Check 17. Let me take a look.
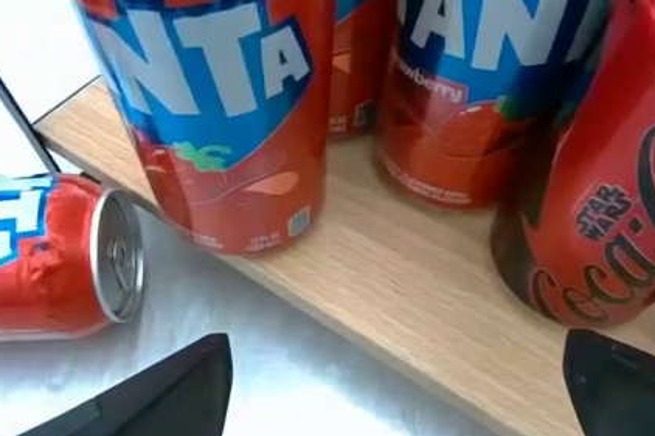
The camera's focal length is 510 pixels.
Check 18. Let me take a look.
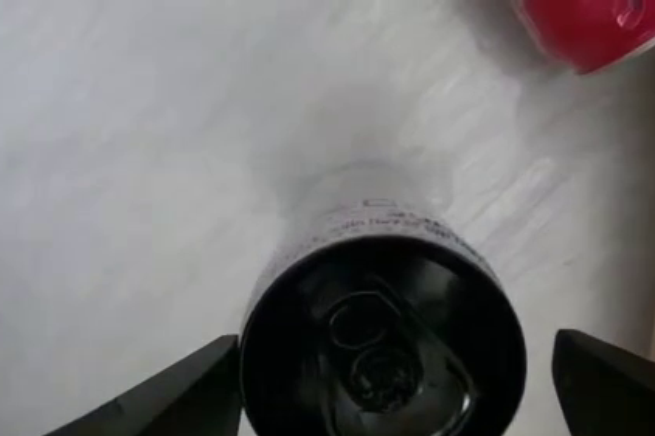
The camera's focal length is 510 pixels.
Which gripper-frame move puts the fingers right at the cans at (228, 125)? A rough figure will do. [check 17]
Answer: Left 2 inches, up 2 inches and forward 2 inches.
